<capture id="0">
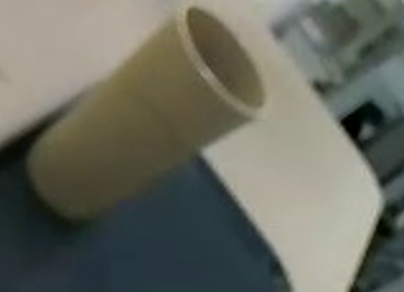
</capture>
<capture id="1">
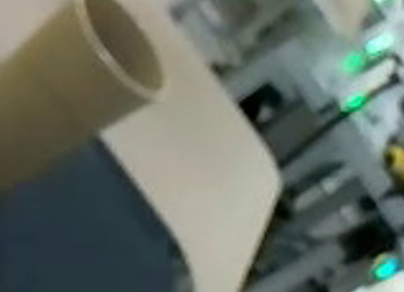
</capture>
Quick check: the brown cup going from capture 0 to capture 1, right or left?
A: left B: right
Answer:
A
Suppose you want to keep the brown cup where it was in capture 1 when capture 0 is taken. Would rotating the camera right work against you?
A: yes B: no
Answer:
B
